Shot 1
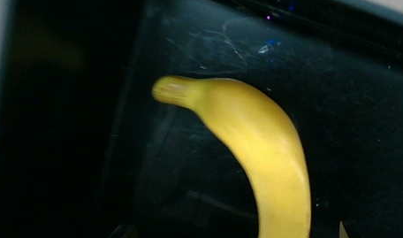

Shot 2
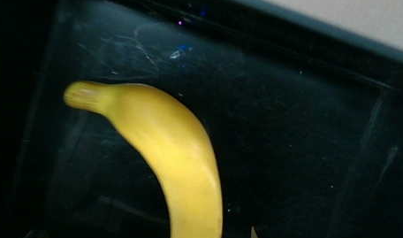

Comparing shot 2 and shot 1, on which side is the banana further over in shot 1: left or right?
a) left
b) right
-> b)
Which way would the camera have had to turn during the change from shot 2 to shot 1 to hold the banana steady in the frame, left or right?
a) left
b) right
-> b)
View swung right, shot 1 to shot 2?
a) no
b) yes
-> b)
